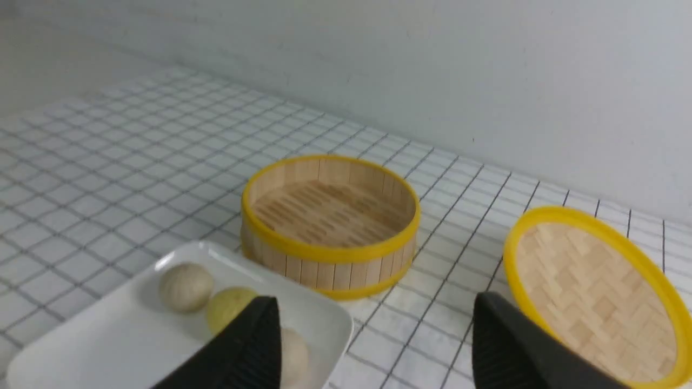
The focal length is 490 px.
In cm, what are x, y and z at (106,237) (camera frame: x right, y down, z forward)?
(-31.0, 4.2, 61.0)

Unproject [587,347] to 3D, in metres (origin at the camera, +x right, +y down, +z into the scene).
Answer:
(0.235, 0.147, 0.503)

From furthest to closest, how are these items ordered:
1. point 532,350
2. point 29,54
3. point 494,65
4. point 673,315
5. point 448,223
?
1. point 29,54
2. point 494,65
3. point 448,223
4. point 673,315
5. point 532,350

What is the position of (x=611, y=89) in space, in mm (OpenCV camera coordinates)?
(376, -167, 726)

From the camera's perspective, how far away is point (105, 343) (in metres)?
0.47

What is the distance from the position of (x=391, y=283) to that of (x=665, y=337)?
0.989 feet

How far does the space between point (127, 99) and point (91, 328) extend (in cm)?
65.2

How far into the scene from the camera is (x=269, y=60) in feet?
3.43

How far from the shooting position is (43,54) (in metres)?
1.18

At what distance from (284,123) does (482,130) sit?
0.38 meters

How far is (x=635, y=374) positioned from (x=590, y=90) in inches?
16.99

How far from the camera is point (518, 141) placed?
0.84 m

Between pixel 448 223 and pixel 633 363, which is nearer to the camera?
pixel 633 363

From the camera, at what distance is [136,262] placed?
1.887ft

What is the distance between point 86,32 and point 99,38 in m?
0.06

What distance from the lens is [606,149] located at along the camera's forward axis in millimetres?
771

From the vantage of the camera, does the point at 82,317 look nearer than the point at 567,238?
Yes

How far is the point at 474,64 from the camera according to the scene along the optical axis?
816 mm

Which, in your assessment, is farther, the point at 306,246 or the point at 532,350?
the point at 306,246

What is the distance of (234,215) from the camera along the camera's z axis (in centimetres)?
67.6

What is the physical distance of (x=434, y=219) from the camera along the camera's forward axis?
28.30 inches

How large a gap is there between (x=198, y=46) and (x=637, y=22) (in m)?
0.89

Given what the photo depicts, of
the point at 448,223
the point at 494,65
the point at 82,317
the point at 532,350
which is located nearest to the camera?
the point at 532,350
